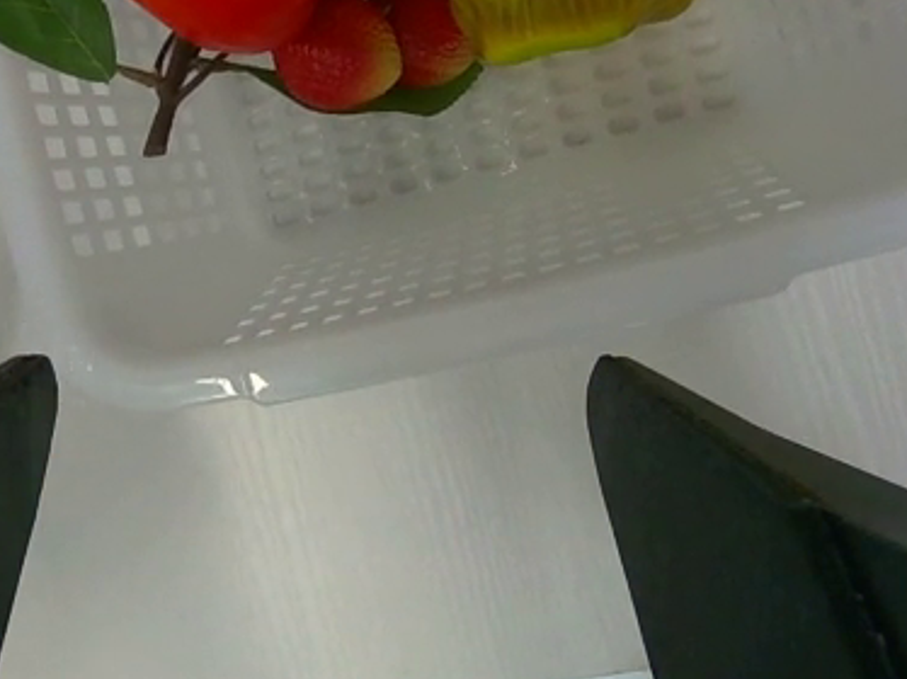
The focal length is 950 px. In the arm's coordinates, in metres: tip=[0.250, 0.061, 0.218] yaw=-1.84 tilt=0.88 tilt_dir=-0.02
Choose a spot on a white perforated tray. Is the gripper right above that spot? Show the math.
White perforated tray: at (842, 93)
Where the gripper would land: (436, 317)
Offset right in the picture: about 0.107 m
Offset up in the picture: about 0.061 m
Picture right, in the arm's axes = (cos(yaw), sin(yaw)) = (cos(-1.84), sin(-1.84)) = (-0.266, -0.964)
Picture up, in the arm's axes = (-sin(yaw), cos(yaw)) = (0.964, -0.266)
Move = offset right * picture right + offset up * picture up = 0.107 * (-0.266, -0.964) + 0.061 * (0.964, -0.266) = (0.030, -0.119) m
Goal = tip + move = (0.250, 0.061) + (0.030, -0.119) = (0.280, -0.058) m
Distance to move = sqrt(0.030^2 + (-0.119)^2) = 0.123 m
Lined up (within 0.02 m)? 0.123 >= 0.02, so no
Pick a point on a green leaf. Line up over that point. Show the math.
Green leaf: at (40, 8)
Where the gripper would land: (436, 317)
Offset right in the picture: about -0.116 m
Offset up in the picture: about 0.089 m
Picture right, in the arm's axes = (cos(yaw), sin(yaw)) = (cos(-1.84), sin(-1.84)) = (-0.266, -0.964)
Picture up, in the arm's axes = (-sin(yaw), cos(yaw)) = (0.964, -0.266)
Move = offset right * picture right + offset up * picture up = -0.116 * (-0.266, -0.964) + 0.089 * (0.964, -0.266) = (0.117, 0.088) m
Goal = tip + move = (0.250, 0.061) + (0.117, 0.088) = (0.367, 0.149) m
Distance to move = sqrt(0.117^2 + 0.088^2) = 0.146 m
Lined up to begin with (within 0.02 m)? 0.146 >= 0.02, so no
